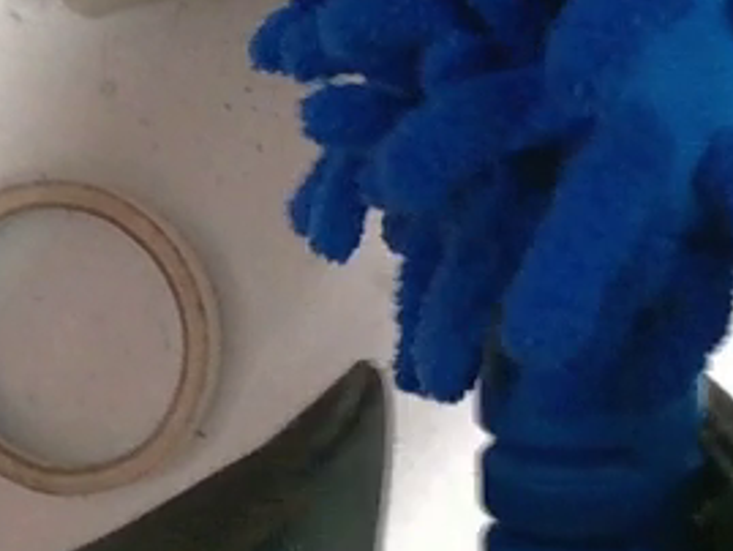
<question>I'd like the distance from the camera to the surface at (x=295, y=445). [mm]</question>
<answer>115 mm</answer>
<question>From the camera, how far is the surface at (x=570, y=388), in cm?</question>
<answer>10.7 cm</answer>
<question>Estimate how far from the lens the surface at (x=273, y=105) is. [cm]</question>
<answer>31.5 cm</answer>
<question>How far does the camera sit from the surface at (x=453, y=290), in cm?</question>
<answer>11.1 cm</answer>
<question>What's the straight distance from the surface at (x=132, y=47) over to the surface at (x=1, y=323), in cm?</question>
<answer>9.3 cm</answer>
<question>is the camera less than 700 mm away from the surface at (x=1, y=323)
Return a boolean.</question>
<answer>true</answer>
